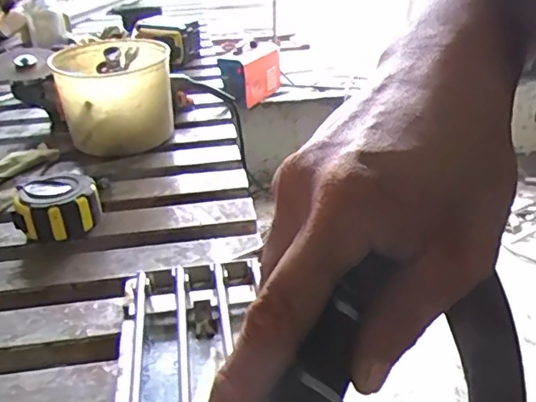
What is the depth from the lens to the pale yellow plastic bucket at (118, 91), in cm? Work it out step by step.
Opposite edges: (59, 97), (172, 98)
True size across the view ≈ 15.5 cm
Apparent size = √((172 − 59)² + (98 − 97)²) = 113 px
Focal length ≈ 570 px
Depth = focal length × true size ÷ apparent size = 570 × 15.5 ÷ 113 = 78.2 cm
